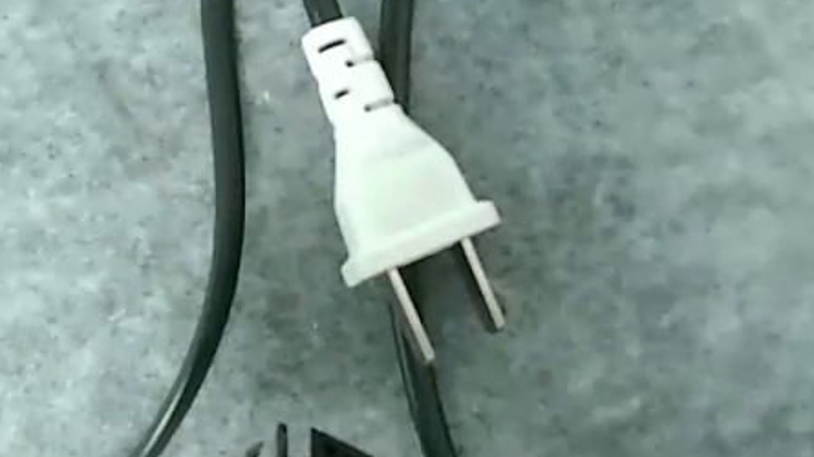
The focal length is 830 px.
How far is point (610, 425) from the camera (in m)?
0.118
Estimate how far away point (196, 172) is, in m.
0.120
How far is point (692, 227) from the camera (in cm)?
11.5
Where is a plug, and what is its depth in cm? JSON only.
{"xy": [405, 203], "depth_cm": 10.5}
